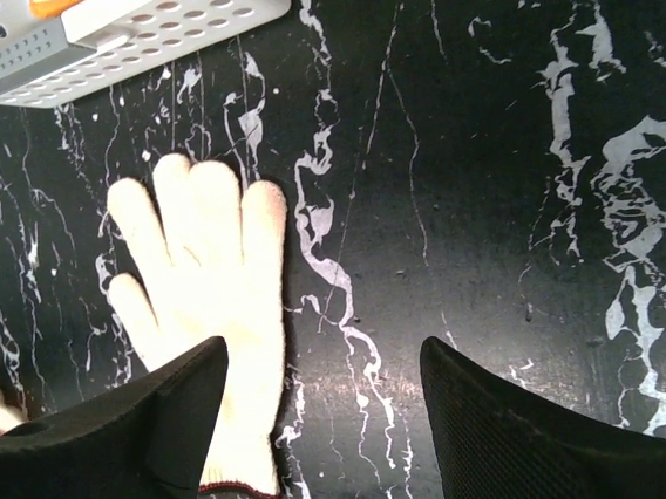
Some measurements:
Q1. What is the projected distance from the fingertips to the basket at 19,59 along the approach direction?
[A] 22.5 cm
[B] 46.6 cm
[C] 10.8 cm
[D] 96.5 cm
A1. C

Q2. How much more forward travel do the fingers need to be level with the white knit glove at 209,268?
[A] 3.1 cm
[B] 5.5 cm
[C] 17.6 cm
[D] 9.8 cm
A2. D

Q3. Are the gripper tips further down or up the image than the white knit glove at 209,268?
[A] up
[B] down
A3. B

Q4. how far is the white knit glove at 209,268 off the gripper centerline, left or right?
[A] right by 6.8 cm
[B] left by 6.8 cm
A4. B

